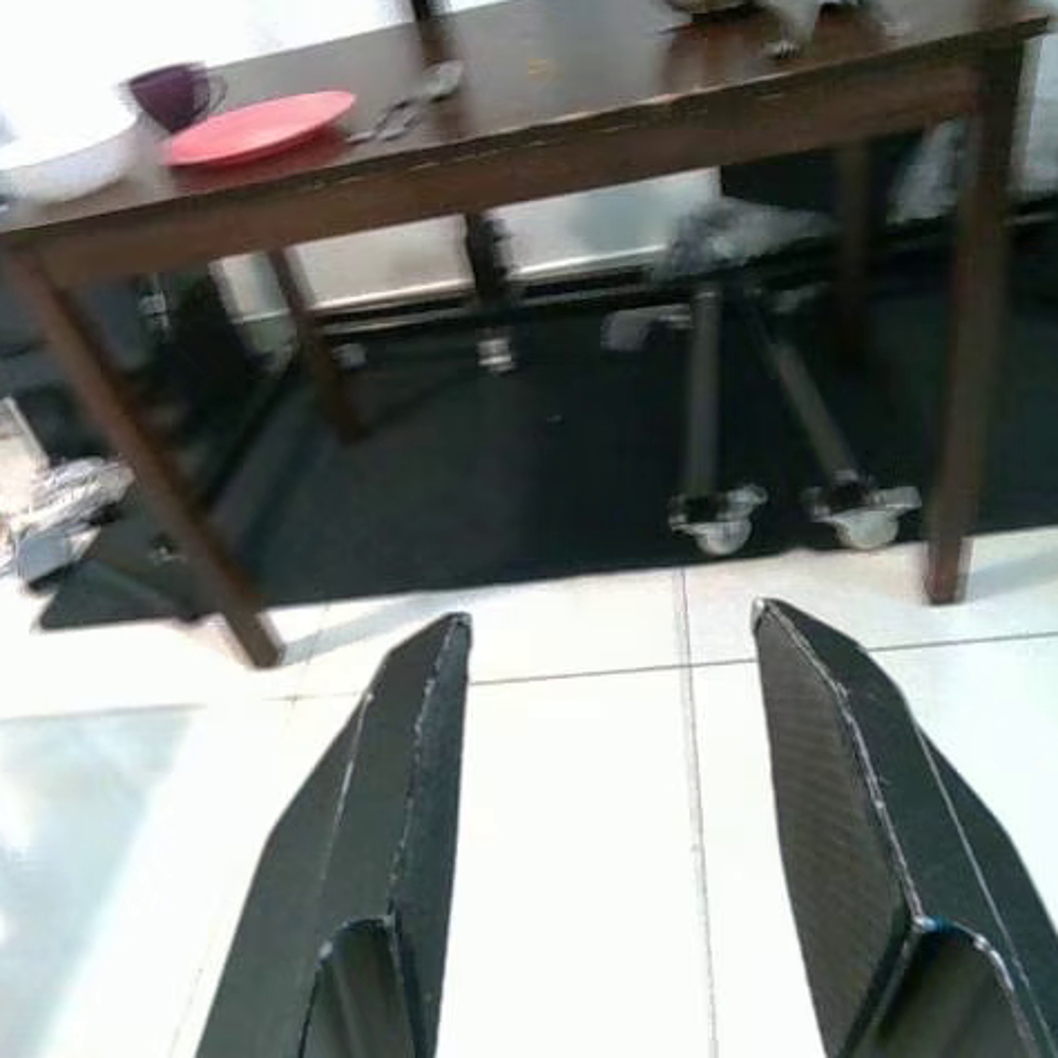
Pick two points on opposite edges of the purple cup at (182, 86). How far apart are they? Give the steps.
Real size ≈ 8.3 cm
Edges: (145, 112), (206, 71)
Apparent size = √((206 − 145)² + (112 − 71)²) = 73 px
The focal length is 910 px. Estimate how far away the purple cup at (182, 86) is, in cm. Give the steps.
Depth = focal length × real size ÷ apparent size = 910 × 8.3 ÷ 73 = 103.5 cm
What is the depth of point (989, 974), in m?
0.07
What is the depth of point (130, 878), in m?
1.01
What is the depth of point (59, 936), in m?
0.98
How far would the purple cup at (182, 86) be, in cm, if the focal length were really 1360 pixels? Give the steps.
Depth = focal length × real size ÷ apparent size = 1360 × 8.3 ÷ 73 = 154.6 cm
